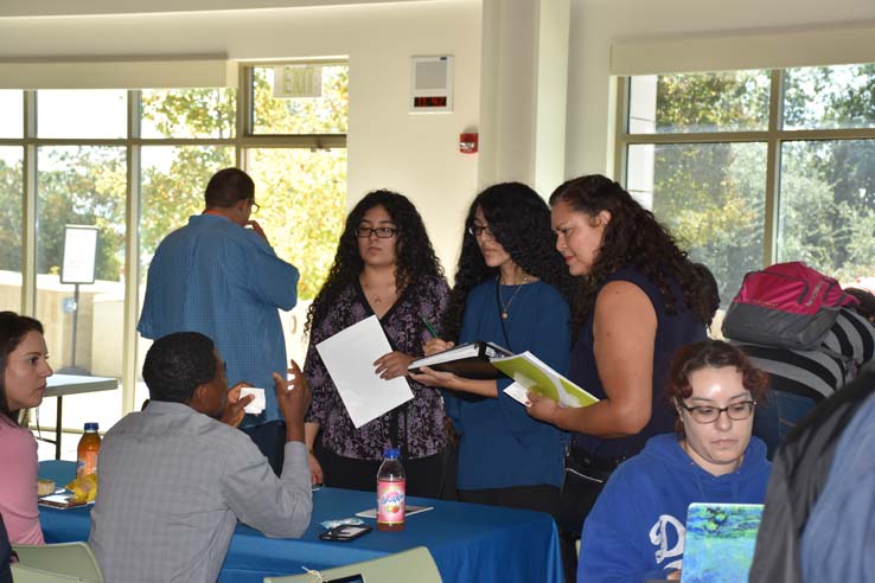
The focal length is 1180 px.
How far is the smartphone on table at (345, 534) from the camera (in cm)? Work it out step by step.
Edge pixels: (320, 533), (369, 532)
Real span ≈ 12.4 cm
Span in pixels = sqrt((369 - 320)^2 + (533 - 532)^2) = 49 px
Distance = focal length * real span / span in pixels = 1180 * 12.4 / 49 = 298.6 cm
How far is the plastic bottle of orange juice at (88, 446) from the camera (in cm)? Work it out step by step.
Edge pixels: (92, 422), (84, 476)
Real span ≈ 17.0 cm
Span in pixels = sqrt((92 - 84)^2 + (476 - 422)^2) = 55 px
Distance = focal length * real span / span in pixels = 1180 * 17.0 / 55 = 364.7 cm
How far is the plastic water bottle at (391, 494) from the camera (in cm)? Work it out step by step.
Edge pixels: (391, 447), (391, 530)
Real span ≈ 21.8 cm
Span in pixels = 530 - 447 = 83 px
Distance = focal length * real span / span in pixels = 1180 * 21.8 / 83 = 309.9 cm
